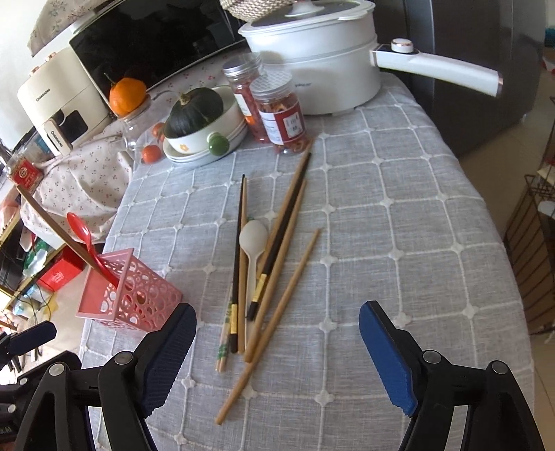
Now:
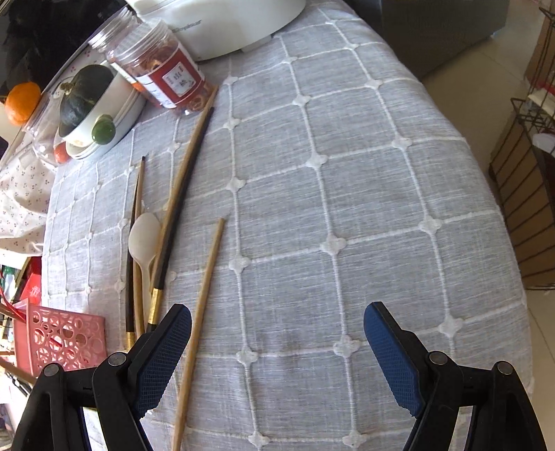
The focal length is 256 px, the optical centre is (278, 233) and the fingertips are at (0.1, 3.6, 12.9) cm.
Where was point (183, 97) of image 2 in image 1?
[291, 139]
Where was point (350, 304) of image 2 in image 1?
[405, 291]
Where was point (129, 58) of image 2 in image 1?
[263, 96]
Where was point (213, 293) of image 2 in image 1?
[304, 279]
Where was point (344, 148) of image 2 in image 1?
[405, 196]
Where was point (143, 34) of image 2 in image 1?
[279, 82]
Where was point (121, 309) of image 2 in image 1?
[209, 287]
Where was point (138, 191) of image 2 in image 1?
[243, 200]
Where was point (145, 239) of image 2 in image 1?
[257, 236]
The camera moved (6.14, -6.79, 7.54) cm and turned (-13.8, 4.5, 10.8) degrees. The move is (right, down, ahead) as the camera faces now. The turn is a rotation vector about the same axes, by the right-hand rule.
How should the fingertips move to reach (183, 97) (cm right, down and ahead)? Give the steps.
In image 1: (291, 139)
Lens distortion: too large to triangulate
Estimated depth ~ 23.4 cm
Right of the camera ~ -10.2 cm
Down from the camera ~ -14.6 cm
From the fingertips = (right, down, depth) - fingertips = (-10.2, -14.6, 23.4) - (0.1, 3.6, 12.9) = (-10.3, -18.2, 10.5) cm
Between the fingers? no
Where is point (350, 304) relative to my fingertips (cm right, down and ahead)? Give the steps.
In image 1: (405, 291)
Lens distortion: large, but it has little effect on this depth
Corrected for the turn = (405, 291) rotated by (13.8, -4.5, -10.8) degrees = (382, 206)
Shift in y = 206 - 304 = -98 px
Pixels from centre = 206 - 233 = -27 px
Depth = (focal length * move down - pixels from centre * move ahead) / shift = (256 * (-6.79) - (-27) * 7.54) / (-98) = (-1738.24 - (-203.58)) / (-98) = -1534.66 / (-98) = 15.7 cm
Right of the camera ~ 4.7 cm
Down from the camera ~ 4.6 cm
From the fingertips = (right, down, depth) - fingertips = (4.7, 4.6, 15.7) - (0.1, 3.6, 12.9) = (4.6, 1.0, 2.8) cm
Between the fingers? no
